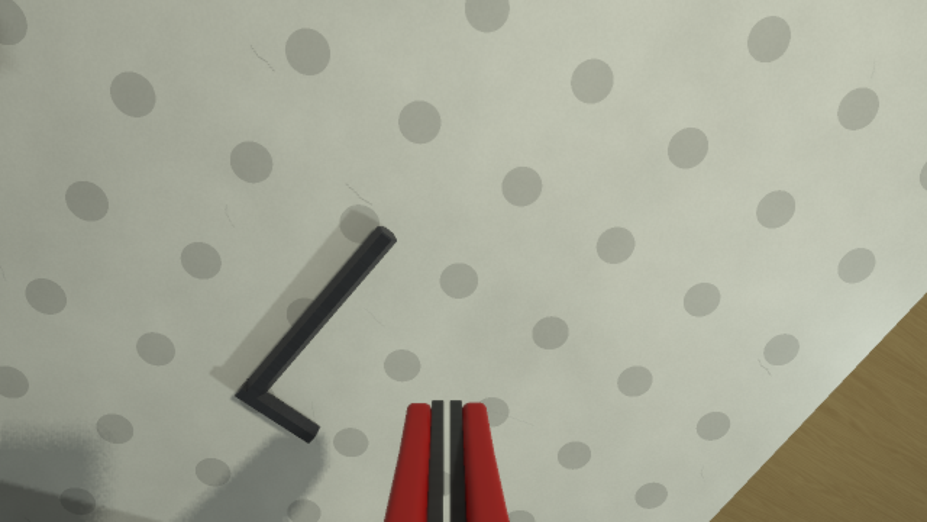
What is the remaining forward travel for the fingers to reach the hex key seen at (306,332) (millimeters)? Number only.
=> 68
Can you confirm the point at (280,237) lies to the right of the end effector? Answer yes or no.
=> No.
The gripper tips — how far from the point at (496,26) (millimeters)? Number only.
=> 107
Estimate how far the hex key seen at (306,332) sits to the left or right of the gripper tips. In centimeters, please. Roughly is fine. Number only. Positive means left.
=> +4
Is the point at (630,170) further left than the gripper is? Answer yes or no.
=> No.
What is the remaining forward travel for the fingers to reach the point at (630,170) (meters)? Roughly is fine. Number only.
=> 0.08
